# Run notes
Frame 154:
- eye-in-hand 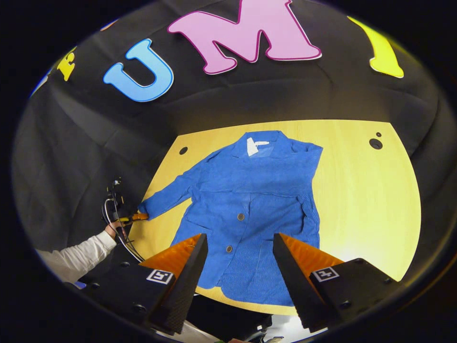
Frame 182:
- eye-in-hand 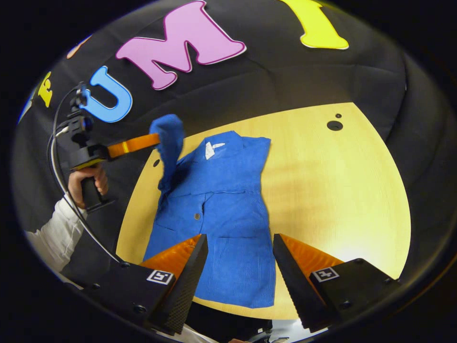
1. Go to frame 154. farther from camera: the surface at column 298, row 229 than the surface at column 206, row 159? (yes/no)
no
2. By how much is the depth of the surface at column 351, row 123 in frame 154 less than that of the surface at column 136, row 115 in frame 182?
5.7 inches
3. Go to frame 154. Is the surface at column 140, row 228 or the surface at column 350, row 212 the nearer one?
the surface at column 350, row 212
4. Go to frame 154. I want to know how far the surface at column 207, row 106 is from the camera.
23.1 inches
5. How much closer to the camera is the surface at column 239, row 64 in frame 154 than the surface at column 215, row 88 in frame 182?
4.1 inches
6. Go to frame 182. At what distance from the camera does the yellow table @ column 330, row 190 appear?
11.8 inches
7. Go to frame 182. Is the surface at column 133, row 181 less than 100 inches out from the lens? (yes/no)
yes
